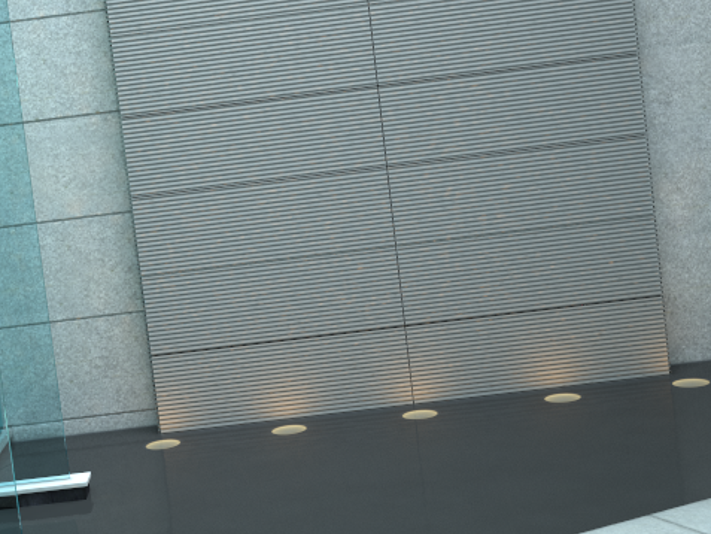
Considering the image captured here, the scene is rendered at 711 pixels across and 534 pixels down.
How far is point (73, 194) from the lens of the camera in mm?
5184

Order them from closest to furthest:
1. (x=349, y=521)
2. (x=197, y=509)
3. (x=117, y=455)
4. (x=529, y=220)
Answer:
(x=349, y=521)
(x=197, y=509)
(x=117, y=455)
(x=529, y=220)

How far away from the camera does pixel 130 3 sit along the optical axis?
4.94 meters

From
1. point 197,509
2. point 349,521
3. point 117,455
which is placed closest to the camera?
point 349,521

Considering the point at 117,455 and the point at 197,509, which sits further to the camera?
the point at 117,455

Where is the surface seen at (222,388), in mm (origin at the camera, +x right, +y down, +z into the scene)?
(-518, 474, 5147)

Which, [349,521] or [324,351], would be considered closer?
[349,521]

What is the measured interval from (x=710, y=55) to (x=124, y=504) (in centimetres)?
290

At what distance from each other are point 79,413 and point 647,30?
2722 mm

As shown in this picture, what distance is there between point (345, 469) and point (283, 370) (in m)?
0.85

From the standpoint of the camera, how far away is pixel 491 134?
5.13 m

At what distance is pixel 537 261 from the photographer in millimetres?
5212

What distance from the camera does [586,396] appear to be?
5.08 metres

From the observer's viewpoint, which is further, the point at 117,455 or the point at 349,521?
the point at 117,455

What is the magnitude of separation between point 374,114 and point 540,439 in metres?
1.39

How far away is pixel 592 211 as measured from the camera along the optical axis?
521cm

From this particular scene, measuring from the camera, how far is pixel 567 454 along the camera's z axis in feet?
14.2

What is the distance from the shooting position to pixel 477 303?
17.1 feet

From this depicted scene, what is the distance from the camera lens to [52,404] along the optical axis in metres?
4.31

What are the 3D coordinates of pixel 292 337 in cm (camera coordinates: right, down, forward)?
(-24, 27, 515)

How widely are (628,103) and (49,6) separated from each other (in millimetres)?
2270

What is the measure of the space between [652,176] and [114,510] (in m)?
2.57

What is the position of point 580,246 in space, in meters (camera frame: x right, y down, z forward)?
(0.86, -0.08, 5.22)
